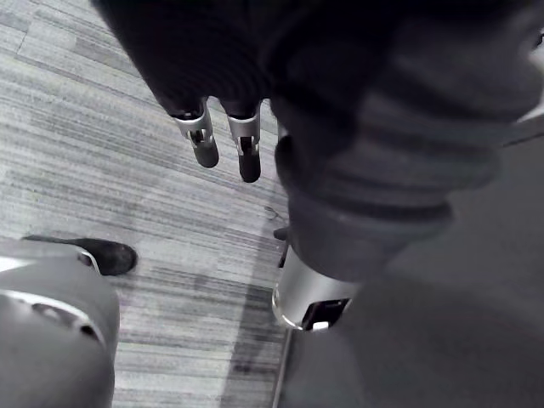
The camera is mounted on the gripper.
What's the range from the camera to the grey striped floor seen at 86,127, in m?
0.513 m.
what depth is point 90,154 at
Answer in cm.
51.3 cm.
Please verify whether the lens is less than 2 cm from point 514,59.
No.
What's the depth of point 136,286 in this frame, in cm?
53.6 cm.
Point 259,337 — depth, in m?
0.625 m.
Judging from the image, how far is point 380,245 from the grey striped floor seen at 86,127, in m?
0.627 m.
